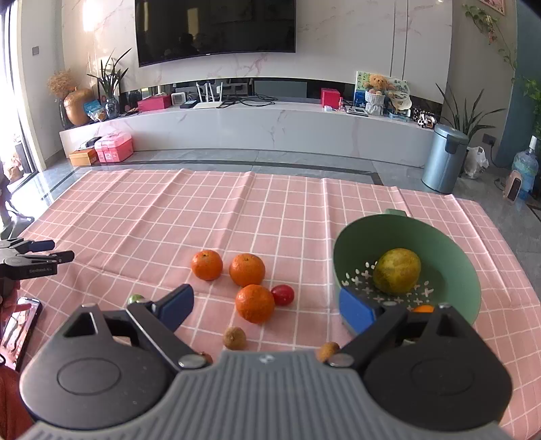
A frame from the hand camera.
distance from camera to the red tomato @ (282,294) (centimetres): 29.5
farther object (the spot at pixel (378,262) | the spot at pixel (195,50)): spot at pixel (195,50)
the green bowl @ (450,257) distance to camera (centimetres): 27.4
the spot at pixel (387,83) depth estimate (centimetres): 142.1
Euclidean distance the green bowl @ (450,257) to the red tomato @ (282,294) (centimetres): 23.1
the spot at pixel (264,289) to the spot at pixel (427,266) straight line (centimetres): 23.3
